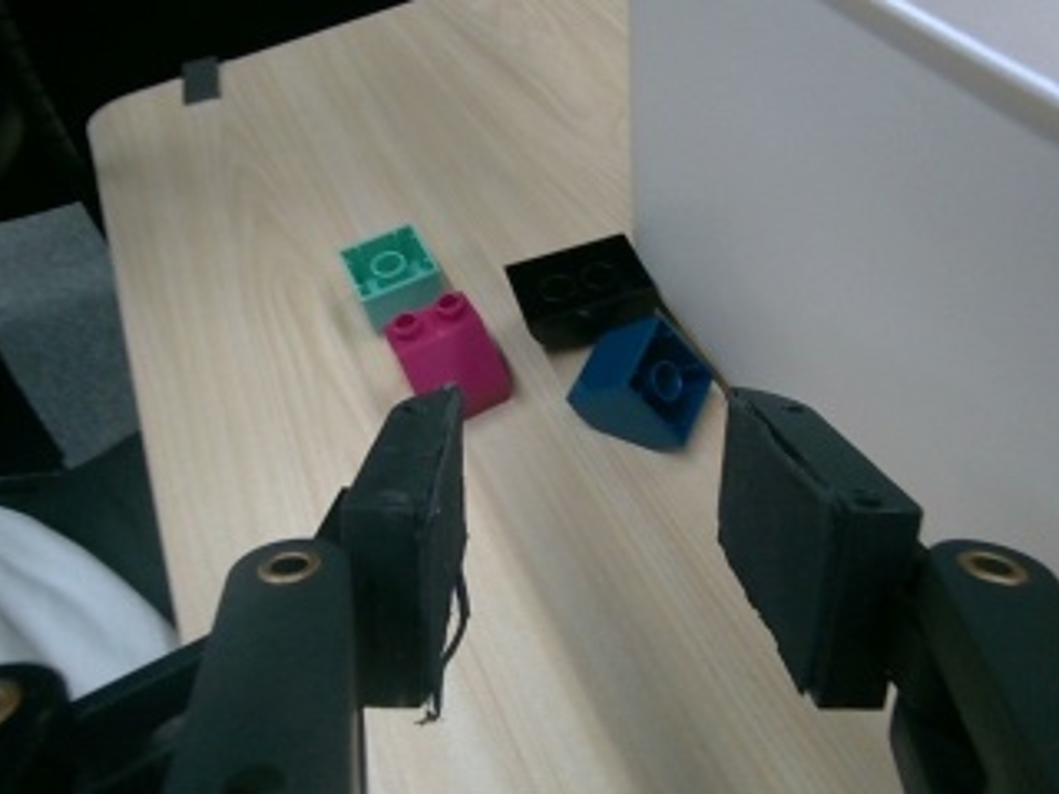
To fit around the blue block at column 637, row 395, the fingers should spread 4 centimetres.
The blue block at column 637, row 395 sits 22 centimetres from the camera.
